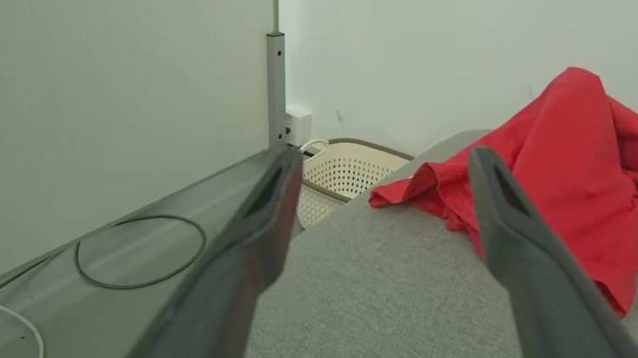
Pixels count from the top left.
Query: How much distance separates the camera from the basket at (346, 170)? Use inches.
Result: approximately 36.9 in
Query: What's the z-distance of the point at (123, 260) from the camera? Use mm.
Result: approximately 814 mm
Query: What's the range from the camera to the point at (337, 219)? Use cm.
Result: approximately 40.6 cm
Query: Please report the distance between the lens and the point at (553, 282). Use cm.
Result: approximately 6.6 cm
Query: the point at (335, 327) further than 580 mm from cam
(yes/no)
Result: no
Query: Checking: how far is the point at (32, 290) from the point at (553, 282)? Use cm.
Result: approximately 83.9 cm
